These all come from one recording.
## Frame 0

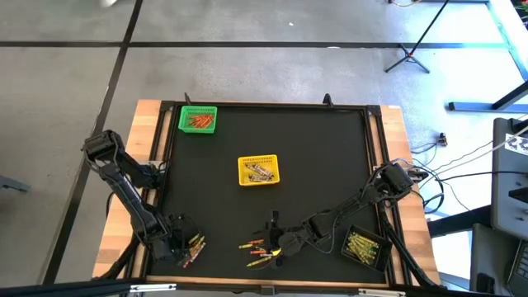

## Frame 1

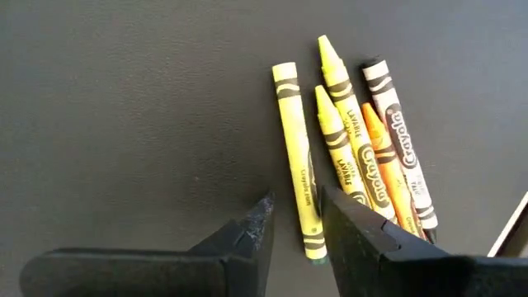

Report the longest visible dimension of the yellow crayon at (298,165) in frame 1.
8.0 cm.
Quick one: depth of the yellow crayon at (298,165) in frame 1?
10.1 cm.
